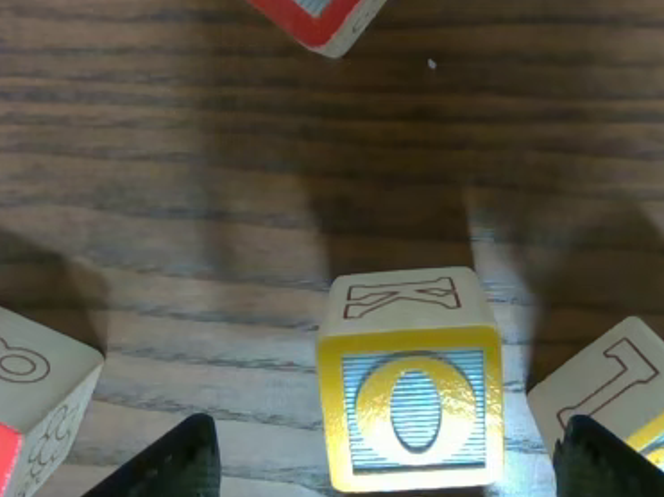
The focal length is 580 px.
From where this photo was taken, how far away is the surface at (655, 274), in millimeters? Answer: 113 millimetres
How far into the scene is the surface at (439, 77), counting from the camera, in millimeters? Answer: 107 millimetres
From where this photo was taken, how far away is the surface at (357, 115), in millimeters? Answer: 111 millimetres
